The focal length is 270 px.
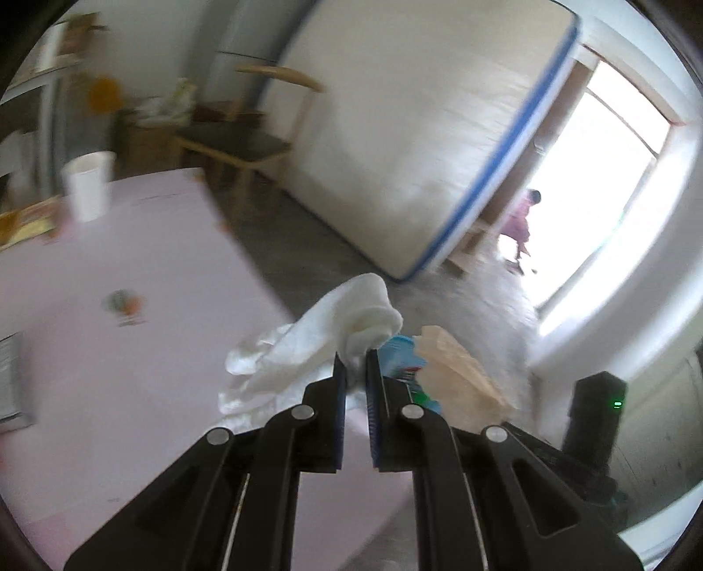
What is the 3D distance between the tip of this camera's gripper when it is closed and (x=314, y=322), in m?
0.033

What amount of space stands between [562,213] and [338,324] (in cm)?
318.9

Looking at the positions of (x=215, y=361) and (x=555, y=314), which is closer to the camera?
(x=215, y=361)

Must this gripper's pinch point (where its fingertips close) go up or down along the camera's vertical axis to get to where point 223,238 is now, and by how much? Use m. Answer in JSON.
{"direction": "up", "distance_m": 0.112}

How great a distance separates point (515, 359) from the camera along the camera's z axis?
4.398 ft

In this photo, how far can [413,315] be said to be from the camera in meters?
1.189

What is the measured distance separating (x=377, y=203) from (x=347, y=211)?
17.0 cm

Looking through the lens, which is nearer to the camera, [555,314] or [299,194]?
[299,194]

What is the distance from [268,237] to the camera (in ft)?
3.735

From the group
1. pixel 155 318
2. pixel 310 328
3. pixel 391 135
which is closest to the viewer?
pixel 310 328

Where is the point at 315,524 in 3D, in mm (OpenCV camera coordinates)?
(-27, 175, 149)

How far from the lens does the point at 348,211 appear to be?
4.272 ft

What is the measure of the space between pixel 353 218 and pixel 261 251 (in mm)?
494

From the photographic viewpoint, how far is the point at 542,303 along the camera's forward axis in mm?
2030

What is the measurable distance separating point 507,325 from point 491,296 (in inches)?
10.27

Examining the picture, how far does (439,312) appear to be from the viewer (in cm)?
129.7

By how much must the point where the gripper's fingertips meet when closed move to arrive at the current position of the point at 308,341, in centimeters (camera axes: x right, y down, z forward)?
(-2.3, -1.0, 1.4)

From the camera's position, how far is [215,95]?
3.920 feet

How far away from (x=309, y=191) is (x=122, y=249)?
49.39 inches

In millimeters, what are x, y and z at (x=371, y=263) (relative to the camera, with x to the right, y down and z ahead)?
(99, -158, 1339)

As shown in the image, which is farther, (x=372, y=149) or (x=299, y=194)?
(x=299, y=194)

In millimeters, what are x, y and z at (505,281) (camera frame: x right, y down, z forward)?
(1384, -124, 2141)

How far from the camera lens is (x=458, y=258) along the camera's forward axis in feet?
5.773

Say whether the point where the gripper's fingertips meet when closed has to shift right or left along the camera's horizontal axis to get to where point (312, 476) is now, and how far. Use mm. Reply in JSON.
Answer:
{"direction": "left", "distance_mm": 31}

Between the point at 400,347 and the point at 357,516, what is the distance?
583 mm

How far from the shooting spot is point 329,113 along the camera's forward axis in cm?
116.5

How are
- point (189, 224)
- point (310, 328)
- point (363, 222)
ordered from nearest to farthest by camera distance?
point (310, 328) → point (189, 224) → point (363, 222)
